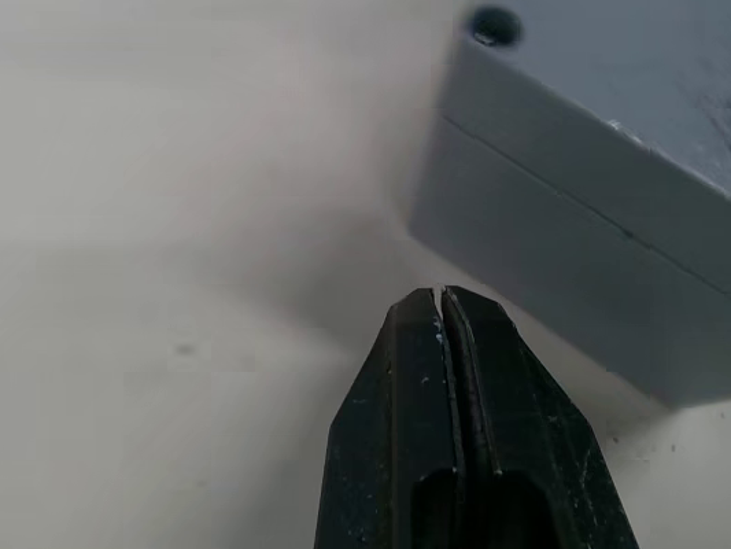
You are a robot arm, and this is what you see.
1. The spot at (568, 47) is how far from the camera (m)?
0.072 m
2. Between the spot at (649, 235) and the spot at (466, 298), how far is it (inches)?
1.1 in
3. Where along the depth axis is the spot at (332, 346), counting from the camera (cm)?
11.4 cm
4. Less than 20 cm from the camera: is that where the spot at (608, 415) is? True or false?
true
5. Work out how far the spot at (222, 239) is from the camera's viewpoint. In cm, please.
12.0 cm
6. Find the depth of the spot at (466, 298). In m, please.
0.087 m
